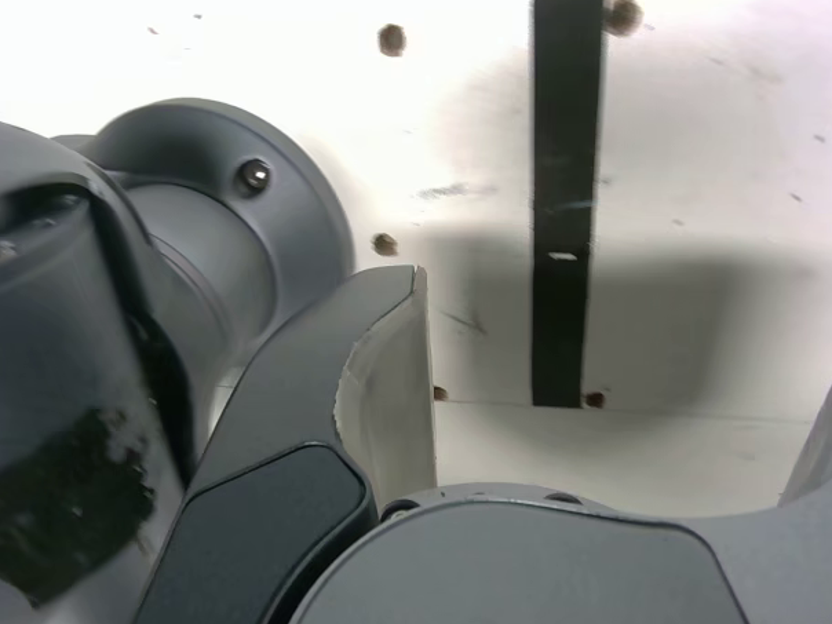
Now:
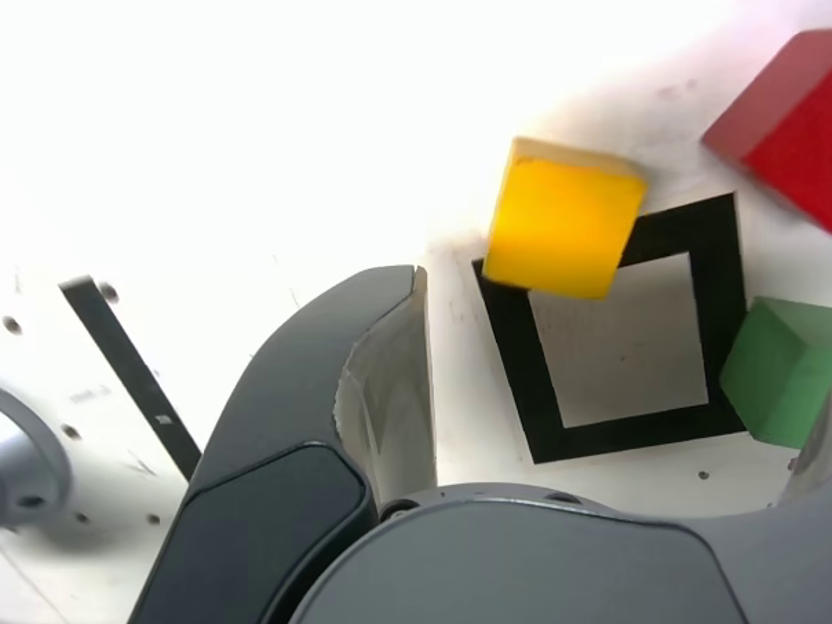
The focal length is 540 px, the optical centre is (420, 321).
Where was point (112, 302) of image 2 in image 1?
[617, 34]
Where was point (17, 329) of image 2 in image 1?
[396, 48]
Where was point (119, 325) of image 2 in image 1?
[598, 81]
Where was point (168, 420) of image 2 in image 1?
[568, 259]
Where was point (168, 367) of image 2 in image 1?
[635, 173]
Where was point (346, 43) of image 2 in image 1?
out of view
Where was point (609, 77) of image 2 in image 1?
out of view
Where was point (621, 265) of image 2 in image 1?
out of view
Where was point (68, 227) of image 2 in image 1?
out of view
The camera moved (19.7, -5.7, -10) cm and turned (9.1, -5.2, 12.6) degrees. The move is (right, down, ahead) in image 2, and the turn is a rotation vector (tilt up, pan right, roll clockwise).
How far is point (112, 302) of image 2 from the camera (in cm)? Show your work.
Same point in image 1: (617, 34)
Lens distortion: small
Without the rotation = (617, 34) rotated by (-9.1, 5.2, -12.6) degrees = (601, 90)
Disparity in x = 601 − 112 = 489 px
Pixels from centre = 601 − 420 = 181 px
Depth = (focal length × move right − pixels from centre × move ahead) / disparity = (540 × 19.7 − 181 × (-10)) / 489 = (10638 − (-1810)) / 489 = 12448 / 489 = 25.5 cm
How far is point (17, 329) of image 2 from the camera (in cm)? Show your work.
Same point in image 1: (396, 48)
Lens distortion: small
Without the rotation = (396, 48) rotated by (-9.1, 5.2, -12.6) degrees = (399, 154)
Disparity in x = 399 − 17 = 382 px
Pixels from centre = 399 − 420 = -21 px
Depth = (focal length × move right − pixels from centre × move ahead) / disparity = (540 × 19.7 − (-21) × (-10)) / 382 = (10638 − 210) / 382 = 10428 / 382 = 27.3 cm
